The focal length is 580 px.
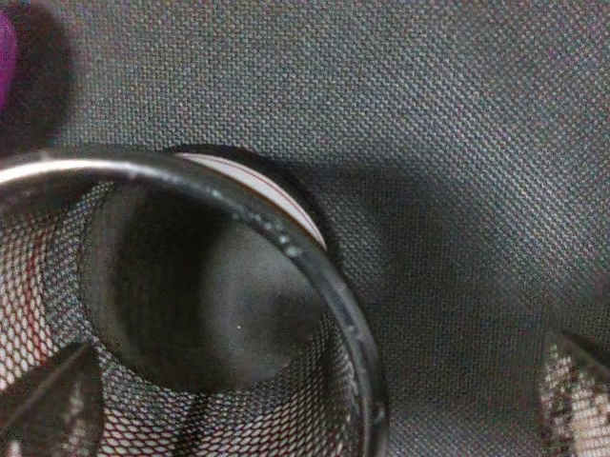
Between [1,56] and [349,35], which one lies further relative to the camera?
[349,35]

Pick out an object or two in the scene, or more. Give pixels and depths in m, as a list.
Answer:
- pen cup (334, 296): 0.098 m

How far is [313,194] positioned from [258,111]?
3.2 cm

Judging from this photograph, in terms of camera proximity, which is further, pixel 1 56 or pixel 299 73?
pixel 299 73

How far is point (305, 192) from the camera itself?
0.19 metres

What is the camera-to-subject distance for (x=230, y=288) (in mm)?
196

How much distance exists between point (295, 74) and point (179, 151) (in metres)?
0.04

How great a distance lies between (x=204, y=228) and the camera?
191mm

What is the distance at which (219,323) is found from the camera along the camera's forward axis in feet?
0.65

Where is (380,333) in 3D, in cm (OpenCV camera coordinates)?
(2.6, 3.6, 20.1)

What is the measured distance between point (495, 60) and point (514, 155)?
31mm

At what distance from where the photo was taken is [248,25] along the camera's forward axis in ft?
0.60

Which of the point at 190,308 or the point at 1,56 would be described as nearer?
the point at 1,56

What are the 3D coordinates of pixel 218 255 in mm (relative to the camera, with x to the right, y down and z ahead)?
(-29, 9, 194)

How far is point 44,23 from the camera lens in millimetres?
180

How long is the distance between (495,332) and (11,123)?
0.567 ft

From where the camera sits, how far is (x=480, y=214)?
7.65 inches

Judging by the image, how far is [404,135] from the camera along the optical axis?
19.0 cm
